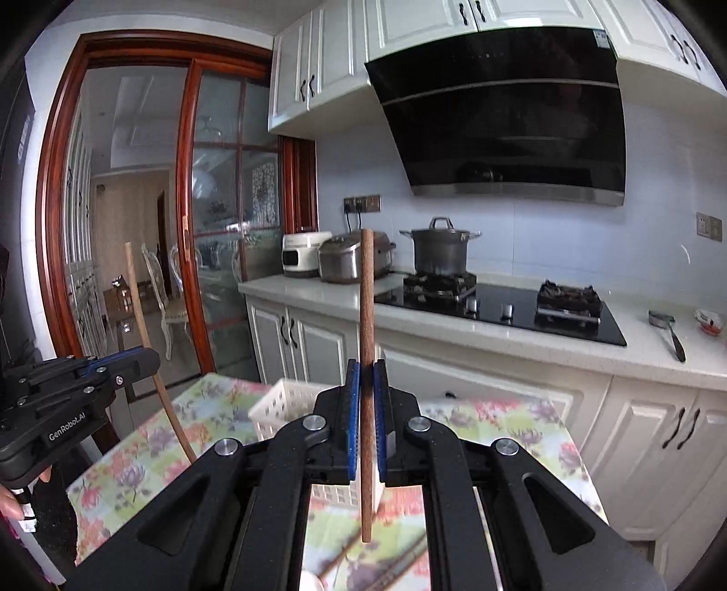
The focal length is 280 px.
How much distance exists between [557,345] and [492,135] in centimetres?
73.8

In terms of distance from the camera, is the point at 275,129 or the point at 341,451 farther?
the point at 275,129

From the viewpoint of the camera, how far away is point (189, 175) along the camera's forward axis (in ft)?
3.61

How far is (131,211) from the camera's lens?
379.8 centimetres

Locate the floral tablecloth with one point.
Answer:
[136, 463]

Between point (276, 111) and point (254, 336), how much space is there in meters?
1.23

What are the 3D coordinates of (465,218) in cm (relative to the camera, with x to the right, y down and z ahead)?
(44.3, -36.2, 114.6)

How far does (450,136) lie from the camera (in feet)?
2.89

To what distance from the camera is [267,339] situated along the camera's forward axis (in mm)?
1299

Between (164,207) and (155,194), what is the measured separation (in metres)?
0.52

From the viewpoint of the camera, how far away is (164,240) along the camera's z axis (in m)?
4.23

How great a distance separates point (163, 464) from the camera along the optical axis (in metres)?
0.32

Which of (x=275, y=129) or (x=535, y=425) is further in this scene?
(x=275, y=129)

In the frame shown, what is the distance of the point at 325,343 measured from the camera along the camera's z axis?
1.02 metres

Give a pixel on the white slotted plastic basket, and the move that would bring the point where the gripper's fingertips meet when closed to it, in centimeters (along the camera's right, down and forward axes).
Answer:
(286,404), offset (-10.8, 10.3, 21.9)

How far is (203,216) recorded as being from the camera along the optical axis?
1259 millimetres

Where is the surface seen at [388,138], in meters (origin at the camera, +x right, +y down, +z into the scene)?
(0.118, -0.834, 1.270)

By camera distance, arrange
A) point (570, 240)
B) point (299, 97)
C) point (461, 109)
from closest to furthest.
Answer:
1. point (461, 109)
2. point (570, 240)
3. point (299, 97)

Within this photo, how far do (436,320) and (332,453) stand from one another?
0.68 meters
